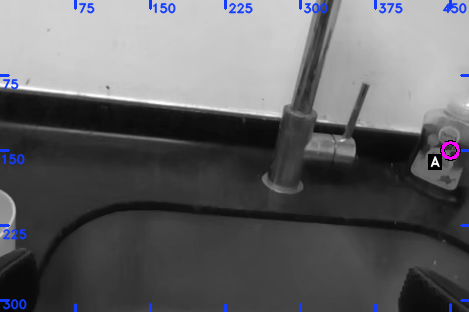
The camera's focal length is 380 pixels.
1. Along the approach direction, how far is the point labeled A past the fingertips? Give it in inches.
12.3 inches
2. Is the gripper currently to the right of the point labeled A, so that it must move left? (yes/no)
no
